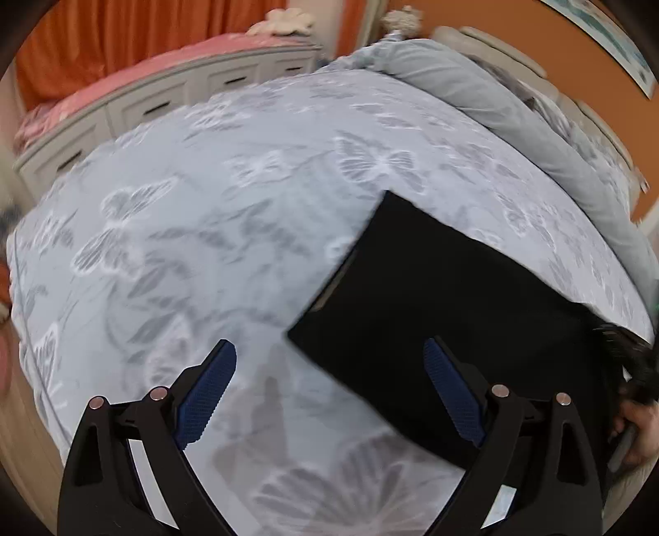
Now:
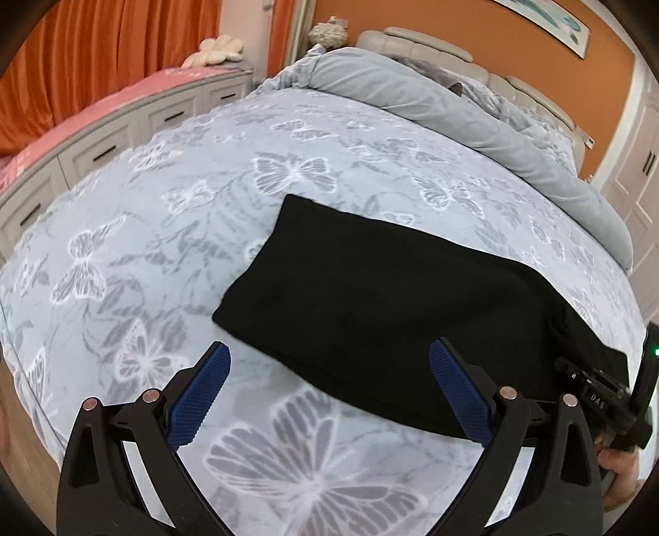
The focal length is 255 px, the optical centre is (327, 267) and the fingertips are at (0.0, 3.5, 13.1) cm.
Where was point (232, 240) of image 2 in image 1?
[312, 232]
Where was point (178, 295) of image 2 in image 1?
[238, 294]
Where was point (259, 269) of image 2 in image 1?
[349, 278]
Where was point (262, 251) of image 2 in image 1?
[353, 255]
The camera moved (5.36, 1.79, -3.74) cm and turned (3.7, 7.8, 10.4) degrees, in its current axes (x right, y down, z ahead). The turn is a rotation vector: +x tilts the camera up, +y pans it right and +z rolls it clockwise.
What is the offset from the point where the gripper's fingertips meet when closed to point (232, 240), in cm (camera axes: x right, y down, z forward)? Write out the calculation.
Match in image 1: (312, 232)
Lens distortion: too large to triangulate
Depth by eye ≈ 25.4 cm
Right of the camera ≈ -10.0 cm
Down from the camera ≈ -2.9 cm
From the fingertips = (right, down, depth) - fingertips = (-10.0, -2.9, 25.4) - (0.0, 3.5, 13.1) = (-10.0, -6.4, 12.3) cm
Would the fingertips close on that exact spot? no
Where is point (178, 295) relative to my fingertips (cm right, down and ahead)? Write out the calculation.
Match in image 1: (238, 294)
Lens distortion: too large to triangulate
Depth by eye ≈ 20.1 cm
Right of the camera ≈ -13.5 cm
Down from the camera ≈ 2.5 cm
From the fingertips = (right, down, depth) - fingertips = (-13.5, 2.5, 20.1) - (0.0, 3.5, 13.1) = (-13.5, -1.0, 7.0) cm
Would the fingertips close on that exact spot? no
